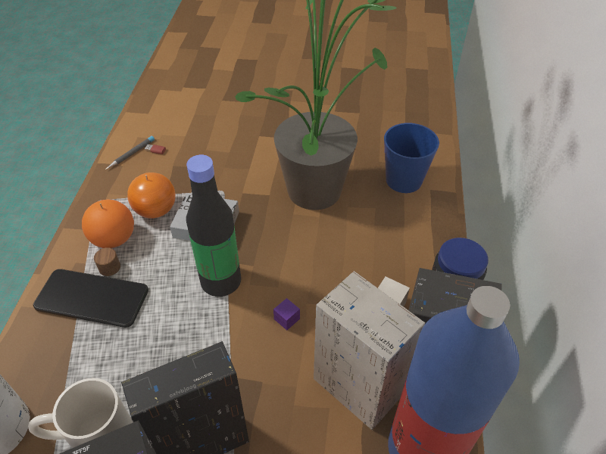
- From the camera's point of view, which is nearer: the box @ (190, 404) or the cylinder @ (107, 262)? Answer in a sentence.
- Looking at the box @ (190, 404) and the cylinder @ (107, 262), the camera sits closer to the box.
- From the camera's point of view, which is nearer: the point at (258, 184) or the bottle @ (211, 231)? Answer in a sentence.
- Looking at the point at (258, 184) and the bottle @ (211, 231), the camera sits closer to the bottle @ (211, 231).
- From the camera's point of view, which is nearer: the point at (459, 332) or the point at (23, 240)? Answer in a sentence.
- Looking at the point at (459, 332) and the point at (23, 240), the camera sits closer to the point at (459, 332).
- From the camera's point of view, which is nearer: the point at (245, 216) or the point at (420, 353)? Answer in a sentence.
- Looking at the point at (245, 216) and the point at (420, 353), the camera sits closer to the point at (420, 353).
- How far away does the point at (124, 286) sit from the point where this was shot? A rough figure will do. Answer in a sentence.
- The point at (124, 286) appears at a camera distance of 821 millimeters.
